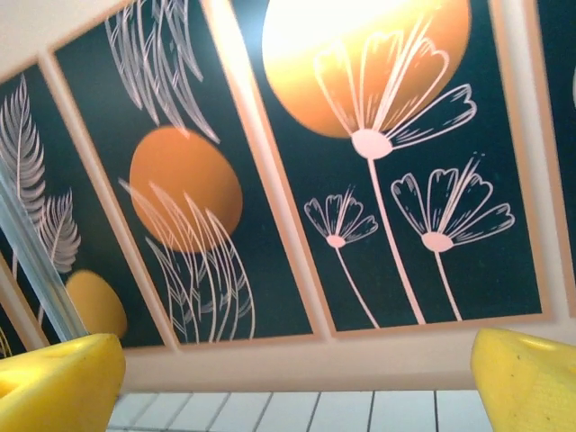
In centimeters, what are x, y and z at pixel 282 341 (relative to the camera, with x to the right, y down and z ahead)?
(-1.0, 22.7, 66.2)

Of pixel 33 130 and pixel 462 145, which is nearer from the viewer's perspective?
pixel 462 145

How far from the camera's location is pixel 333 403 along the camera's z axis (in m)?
0.612

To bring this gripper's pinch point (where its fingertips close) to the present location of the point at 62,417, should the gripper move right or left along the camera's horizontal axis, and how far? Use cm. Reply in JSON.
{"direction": "left", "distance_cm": 4.8}

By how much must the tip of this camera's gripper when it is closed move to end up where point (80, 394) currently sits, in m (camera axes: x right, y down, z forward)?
(-0.048, 0.004, -0.016)

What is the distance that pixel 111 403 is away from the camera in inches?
3.53

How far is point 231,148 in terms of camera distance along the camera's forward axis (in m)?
0.569

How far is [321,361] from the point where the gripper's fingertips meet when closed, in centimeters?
60.0

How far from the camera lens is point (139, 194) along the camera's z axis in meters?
0.659

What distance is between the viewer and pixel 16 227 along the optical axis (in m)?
0.769

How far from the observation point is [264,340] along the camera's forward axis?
675 mm

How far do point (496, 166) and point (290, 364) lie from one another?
0.483 m

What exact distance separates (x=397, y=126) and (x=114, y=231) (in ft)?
1.857

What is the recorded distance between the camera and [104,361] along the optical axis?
86 millimetres

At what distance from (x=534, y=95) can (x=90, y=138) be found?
70.0cm

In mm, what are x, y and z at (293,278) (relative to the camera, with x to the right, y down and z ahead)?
(10, 101, 611)

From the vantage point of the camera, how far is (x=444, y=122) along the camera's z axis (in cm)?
46.1

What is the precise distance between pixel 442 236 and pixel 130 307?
0.641m

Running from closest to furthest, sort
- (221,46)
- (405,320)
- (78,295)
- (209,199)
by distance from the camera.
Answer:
(221,46) → (405,320) → (209,199) → (78,295)

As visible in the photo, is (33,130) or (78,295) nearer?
(33,130)

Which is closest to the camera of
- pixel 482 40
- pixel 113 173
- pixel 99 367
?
pixel 99 367

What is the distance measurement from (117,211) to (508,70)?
67.3 cm

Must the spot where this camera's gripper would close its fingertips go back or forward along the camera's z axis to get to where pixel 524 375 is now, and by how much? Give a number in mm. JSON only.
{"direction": "back", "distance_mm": 20}

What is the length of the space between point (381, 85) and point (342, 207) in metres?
0.179

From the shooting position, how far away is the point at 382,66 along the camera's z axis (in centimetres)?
46.3

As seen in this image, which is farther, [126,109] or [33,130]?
[33,130]

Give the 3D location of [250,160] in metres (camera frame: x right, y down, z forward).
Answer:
(-0.059, -0.094, 0.566)
